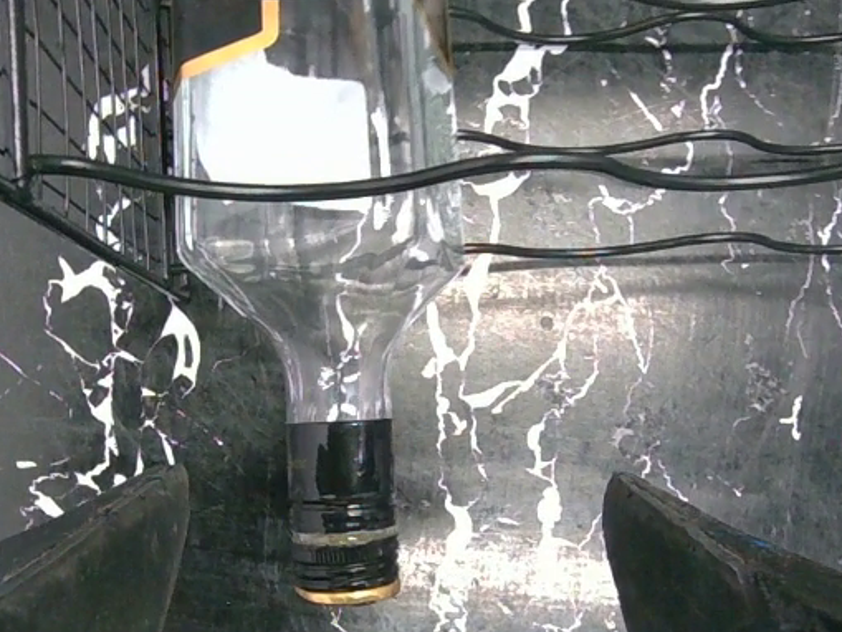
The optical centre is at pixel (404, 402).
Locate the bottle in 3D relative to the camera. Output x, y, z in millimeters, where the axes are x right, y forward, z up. (-23, 175, 78)
